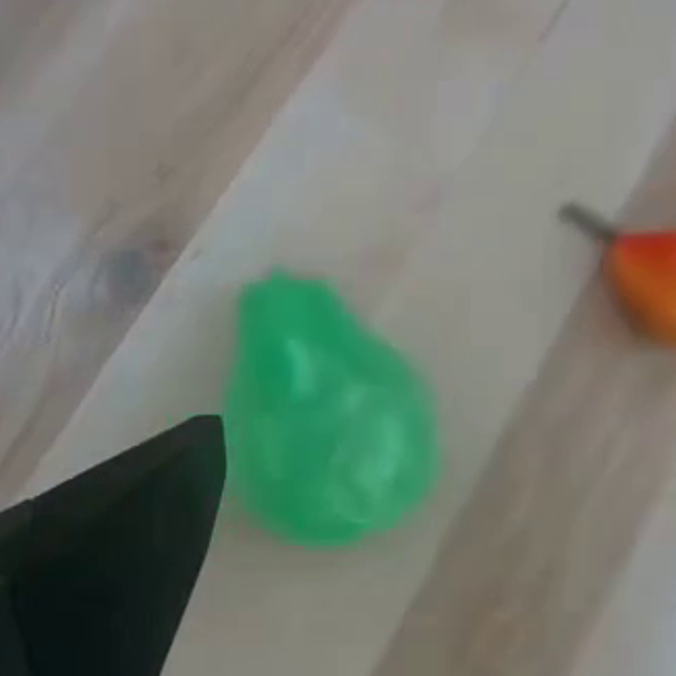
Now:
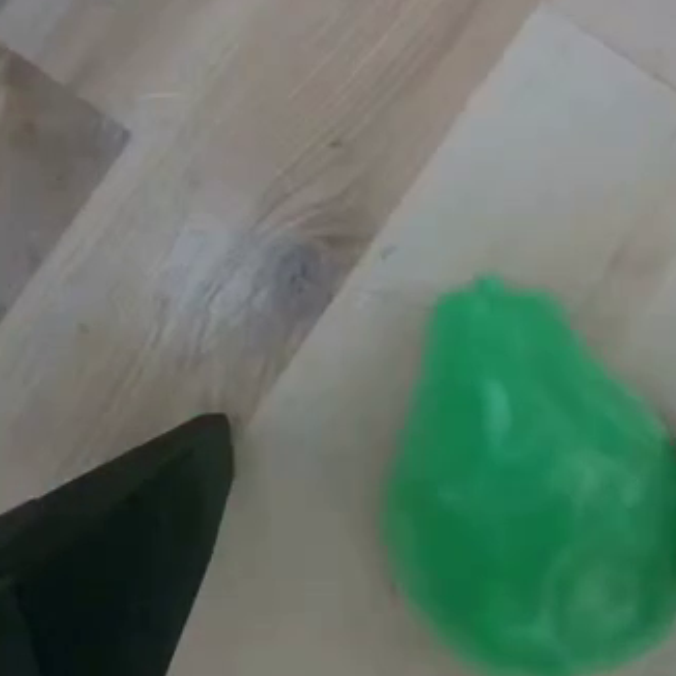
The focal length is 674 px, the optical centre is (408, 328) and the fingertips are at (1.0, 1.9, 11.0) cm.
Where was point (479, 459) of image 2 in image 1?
[285, 395]
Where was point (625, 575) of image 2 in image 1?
[386, 460]
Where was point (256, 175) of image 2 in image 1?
[93, 194]
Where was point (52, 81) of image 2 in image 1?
out of view
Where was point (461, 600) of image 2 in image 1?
[276, 495]
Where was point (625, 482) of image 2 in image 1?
[386, 401]
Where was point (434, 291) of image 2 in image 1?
[236, 281]
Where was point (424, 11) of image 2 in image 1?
[221, 76]
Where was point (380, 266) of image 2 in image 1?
[193, 264]
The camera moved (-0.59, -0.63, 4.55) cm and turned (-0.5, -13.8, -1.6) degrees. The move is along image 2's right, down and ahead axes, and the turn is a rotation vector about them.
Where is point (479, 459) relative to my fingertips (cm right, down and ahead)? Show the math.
In image 1: (285, 395)
Lens distortion: small
Without the rotation = (285, 395) rotated by (0.5, 13.8, 1.6) degrees = (447, 387)
Shift in y = 387 - 459 = -72 px
Pixels from centre = 387 - 328 = 59 px
Depth = (focal length * move down - pixels from centre * move ahead) / shift = (674 * (-0.63) - 59 * 4.55) / (-72) = (-424.62 - 268.45) / (-72) = -693.07 / (-72) = 9.6 cm
Right of the camera = (x - centre x) * depth / focal length = (479 - 408) * 9.6 / 674 = 1.0 cm
Down from the camera = (y - centre y) * depth / focal length = (459 - 328) * 9.6 / 674 = 1.9 cm
Offset = (right, down, depth) - fingertips = (1.0, 1.9, 9.6) - (1.0, 1.9, 11.0) = (0.0, 0.0, -1.4) cm
Would the fingertips close on that exact spot? yes
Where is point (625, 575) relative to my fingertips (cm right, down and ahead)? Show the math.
In image 1: (386, 460)
Lens distortion: small
Without the rotation = (386, 460) rotated by (0.5, 13.8, 1.6) degrees = (547, 458)
Shift in y = 458 - 575 = -117 px
Pixels from centre = 458 - 328 = 130 px
Depth = (focal length * move down - pixels from centre * move ahead) / shift = (674 * (-0.63) - 130 * 4.55) / (-117) = (-424.62 - 591.5) / (-117) = -1016.12 / (-117) = 8.7 cm
Right of the camera = (x - centre x) * depth / focal length = (625 - 408) * 8.7 / 674 = 2.8 cm
Down from the camera = (y - centre y) * depth / focal length = (575 - 328) * 8.7 / 674 = 3.2 cm
Offset = (right, down, depth) - fingertips = (2.8, 3.2, 8.7) - (1.0, 1.9, 11.0) = (1.8, 1.3, -2.3) cm
Would the fingertips close on that exact spot? maybe
